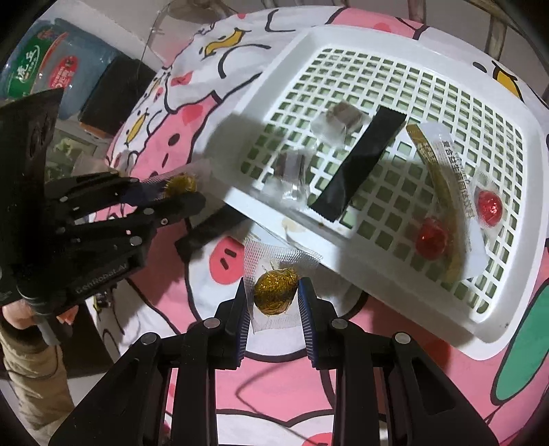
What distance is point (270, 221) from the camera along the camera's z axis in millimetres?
148

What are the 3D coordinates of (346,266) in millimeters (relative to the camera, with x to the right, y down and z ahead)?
(45, 22, 122)

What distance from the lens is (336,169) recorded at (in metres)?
0.16

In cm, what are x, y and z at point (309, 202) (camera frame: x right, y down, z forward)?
(2.9, -2.1, 16.4)

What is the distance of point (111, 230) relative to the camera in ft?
0.31

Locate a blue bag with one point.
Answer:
(41, 65)

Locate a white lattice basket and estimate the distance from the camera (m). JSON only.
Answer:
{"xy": [261, 212], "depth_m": 0.152}

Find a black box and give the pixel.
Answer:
(113,93)

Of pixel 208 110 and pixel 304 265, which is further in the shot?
pixel 208 110

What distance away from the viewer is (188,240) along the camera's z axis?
8.85 inches

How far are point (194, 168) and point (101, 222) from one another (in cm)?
9.3

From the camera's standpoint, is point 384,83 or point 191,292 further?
point 191,292

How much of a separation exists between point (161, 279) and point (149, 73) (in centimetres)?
60.7

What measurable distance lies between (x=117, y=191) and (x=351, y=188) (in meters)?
0.18

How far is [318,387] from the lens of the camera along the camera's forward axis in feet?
0.48

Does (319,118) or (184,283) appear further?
(184,283)

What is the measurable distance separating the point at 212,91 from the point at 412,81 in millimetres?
266

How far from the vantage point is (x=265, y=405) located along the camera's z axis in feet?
0.53

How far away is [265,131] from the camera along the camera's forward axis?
0.643 feet

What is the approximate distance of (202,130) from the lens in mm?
239
